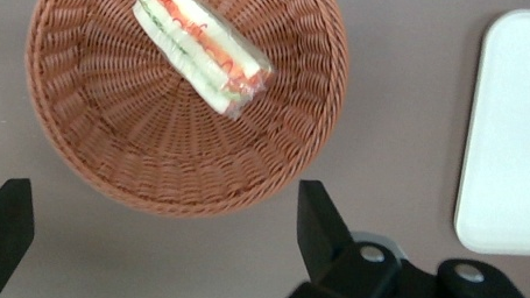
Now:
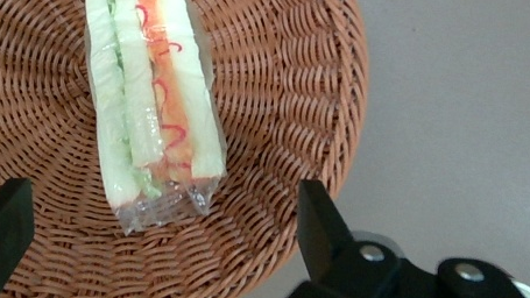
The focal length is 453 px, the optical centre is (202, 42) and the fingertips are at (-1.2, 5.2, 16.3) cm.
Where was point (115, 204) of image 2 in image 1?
[221, 111]
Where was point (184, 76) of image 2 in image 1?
[215, 36]
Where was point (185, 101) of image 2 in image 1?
[222, 48]
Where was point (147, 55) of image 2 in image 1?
[193, 39]
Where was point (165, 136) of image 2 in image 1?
[224, 69]
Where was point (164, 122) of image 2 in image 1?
[220, 64]
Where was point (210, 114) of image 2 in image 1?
[237, 45]
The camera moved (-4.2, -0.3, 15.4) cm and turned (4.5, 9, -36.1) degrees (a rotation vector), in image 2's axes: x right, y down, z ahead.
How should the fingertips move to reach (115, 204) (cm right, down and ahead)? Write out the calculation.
In image 1: (221, 111)
Lens distortion: small
With the camera's turn undone = (221, 111) rotated by (-4.5, -9, 36.1) degrees = (97, 123)
Disparity in y = 123 - 204 = -81 px
Pixels from centre = 123 - 42 = 81 px
Depth = (focal length * move down - pixels from centre * move ahead) / disparity = (453 * (-0.3) - 81 * 15.4) / (-81) = (-135.9 - 1247.4) / (-81) = -1383.3 / (-81) = 17.1 cm
Right of the camera = (x - centre x) * depth / focal length = (115 - 202) * 17.1 / 453 = -3.3 cm
Down from the camera = (y - centre y) * depth / focal length = (204 - 42) * 17.1 / 453 = 6.1 cm
Offset = (right, down, depth) - fingertips = (-3.3, 6.1, 17.1) - (-1.2, 5.2, 16.3) = (-2.1, 0.9, 0.8) cm
Would the fingertips close on that exact spot? maybe
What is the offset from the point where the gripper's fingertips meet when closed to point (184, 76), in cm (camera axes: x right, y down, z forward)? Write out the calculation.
In image 1: (215, 36)
Lens distortion: small
With the camera's turn undone = (215, 36) rotated by (-4.5, -9, 36.1) degrees = (138, 56)
Disparity in x = 138 - 184 = -46 px
Pixels from centre = 138 - 202 = -64 px
Depth = (focal length * move right - pixels from centre * move ahead) / disparity = (453 * (-4.2) - (-64) * 15.4) / (-46) = (-1902.6 - (-985.6)) / (-46) = -917 / (-46) = 19.9 cm
Right of the camera = (x - centre x) * depth / focal length = (184 - 202) * 19.9 / 453 = -0.8 cm
Down from the camera = (y - centre y) * depth / focal length = (76 - 42) * 19.9 / 453 = 1.5 cm
Offset = (right, down, depth) - fingertips = (-0.8, 1.5, 19.9) - (-1.2, 5.2, 16.3) = (0.4, -3.7, 3.6) cm
Would the fingertips close on that exact spot? no
